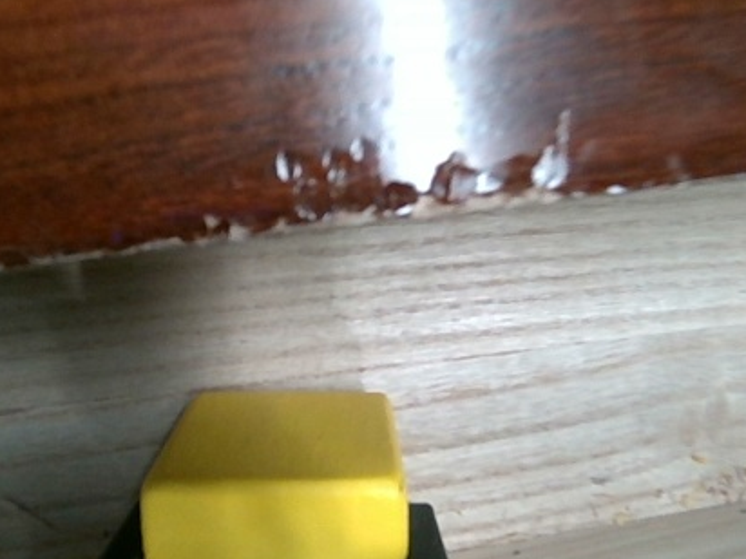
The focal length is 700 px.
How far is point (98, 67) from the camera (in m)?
0.087
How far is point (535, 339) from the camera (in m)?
0.194
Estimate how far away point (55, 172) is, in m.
0.088
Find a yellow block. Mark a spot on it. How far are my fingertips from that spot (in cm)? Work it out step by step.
Where the fingertips would meet: pixel (287, 541), depth ≈ 16.4 cm
Yellow block: pixel (276, 529), depth ≈ 12.8 cm
Ahead = object depth − fingertip depth = 12.8 − 16.4 = -3.6 cm
Right of the fingertips ≈ 0.0 cm
Down from the fingertips ≈ -1.5 cm
Distance = √(ahead² + right² + down²) = √((-3.6)² + 0.0² + (-1.5)²) = 3.9 cm
